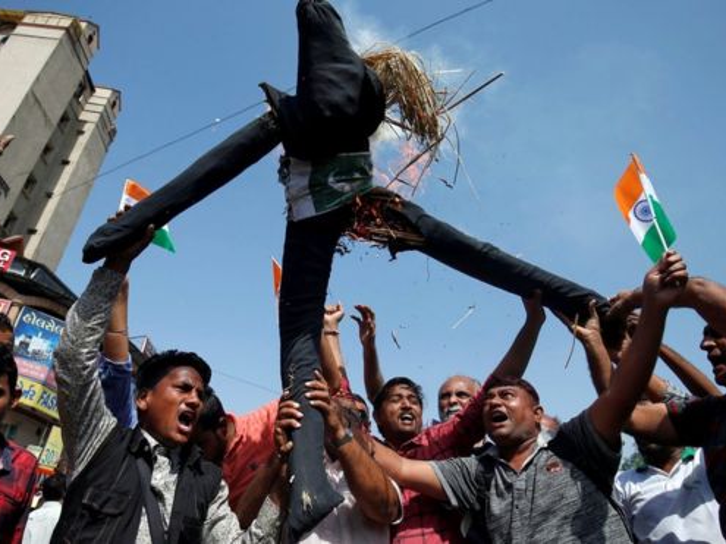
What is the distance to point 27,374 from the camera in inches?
771

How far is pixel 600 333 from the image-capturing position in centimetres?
312

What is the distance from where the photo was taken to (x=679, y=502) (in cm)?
351

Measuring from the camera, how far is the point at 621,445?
8.54 ft

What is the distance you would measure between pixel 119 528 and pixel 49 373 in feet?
69.7

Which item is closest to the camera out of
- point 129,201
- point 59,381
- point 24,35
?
point 59,381

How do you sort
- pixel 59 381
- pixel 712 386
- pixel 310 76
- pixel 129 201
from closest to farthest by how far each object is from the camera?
1. pixel 59 381
2. pixel 310 76
3. pixel 712 386
4. pixel 129 201

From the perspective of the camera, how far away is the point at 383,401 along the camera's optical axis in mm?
4121

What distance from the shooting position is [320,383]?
2.58m

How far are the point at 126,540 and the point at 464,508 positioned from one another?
160cm

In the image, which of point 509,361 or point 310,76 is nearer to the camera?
point 310,76

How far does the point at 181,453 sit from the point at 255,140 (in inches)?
59.5

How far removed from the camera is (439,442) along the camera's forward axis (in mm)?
3675

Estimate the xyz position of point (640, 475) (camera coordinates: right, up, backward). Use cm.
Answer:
(187, -138, -396)

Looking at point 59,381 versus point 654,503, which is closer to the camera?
point 59,381

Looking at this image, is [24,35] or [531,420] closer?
[531,420]

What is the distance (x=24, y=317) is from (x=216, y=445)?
67.8ft

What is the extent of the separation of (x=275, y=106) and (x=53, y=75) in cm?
3388

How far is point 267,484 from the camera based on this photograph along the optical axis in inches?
103

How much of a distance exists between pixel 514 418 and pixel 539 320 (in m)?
0.75

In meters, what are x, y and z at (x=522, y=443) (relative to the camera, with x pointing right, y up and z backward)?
(0.84, -0.91, -3.08)

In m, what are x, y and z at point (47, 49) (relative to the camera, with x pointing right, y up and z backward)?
(-17.17, 12.14, -30.73)

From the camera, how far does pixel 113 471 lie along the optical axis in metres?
2.23
